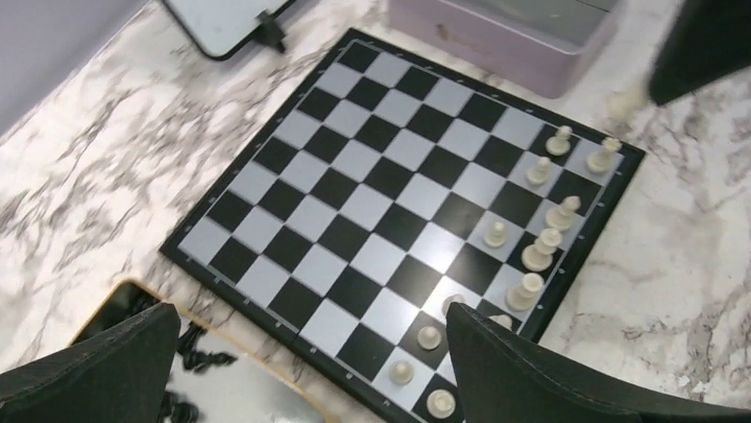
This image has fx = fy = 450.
What's the sideways correction so the jaws line up with the board at column 326, row 237, in cm?
Right: 0.4 cm
How far does the board at column 326, row 237 lie from the point of view of this shot, in cm?
35.7 cm
